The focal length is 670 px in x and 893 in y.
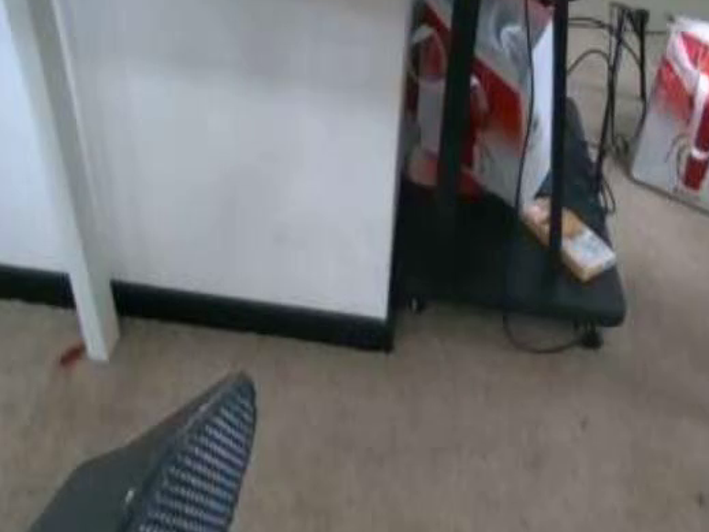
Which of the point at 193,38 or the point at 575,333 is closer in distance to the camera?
the point at 193,38

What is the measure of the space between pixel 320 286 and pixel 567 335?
0.449 metres

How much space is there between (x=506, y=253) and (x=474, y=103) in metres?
0.209

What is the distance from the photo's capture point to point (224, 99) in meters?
0.945

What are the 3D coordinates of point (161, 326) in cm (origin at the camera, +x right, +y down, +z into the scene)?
(-29.7, 7.5, 111.7)

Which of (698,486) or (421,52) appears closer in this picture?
(698,486)

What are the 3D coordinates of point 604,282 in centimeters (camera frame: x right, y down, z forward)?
(45.2, 2.2, 113.1)

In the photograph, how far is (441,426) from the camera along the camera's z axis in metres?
0.999

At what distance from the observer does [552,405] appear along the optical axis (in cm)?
103.4

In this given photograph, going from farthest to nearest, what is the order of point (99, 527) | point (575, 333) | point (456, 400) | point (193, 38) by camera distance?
point (575, 333) > point (456, 400) > point (193, 38) > point (99, 527)

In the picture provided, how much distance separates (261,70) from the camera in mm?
920

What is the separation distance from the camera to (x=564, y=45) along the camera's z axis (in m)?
0.961

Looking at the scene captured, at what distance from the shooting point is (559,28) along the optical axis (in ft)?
3.128

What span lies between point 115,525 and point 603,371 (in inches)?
43.93

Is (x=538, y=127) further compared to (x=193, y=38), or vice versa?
(x=538, y=127)

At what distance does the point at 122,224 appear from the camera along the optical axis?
1.060 m

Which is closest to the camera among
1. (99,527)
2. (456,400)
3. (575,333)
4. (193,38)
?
(99,527)

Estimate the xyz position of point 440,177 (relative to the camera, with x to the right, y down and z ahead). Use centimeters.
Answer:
(14.6, -10.7, 108.1)

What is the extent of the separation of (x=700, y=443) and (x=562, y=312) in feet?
0.917

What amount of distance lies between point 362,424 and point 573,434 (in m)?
0.331

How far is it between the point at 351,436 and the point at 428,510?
146 mm

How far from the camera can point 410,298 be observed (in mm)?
1177

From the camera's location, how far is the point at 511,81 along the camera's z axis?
1.040m
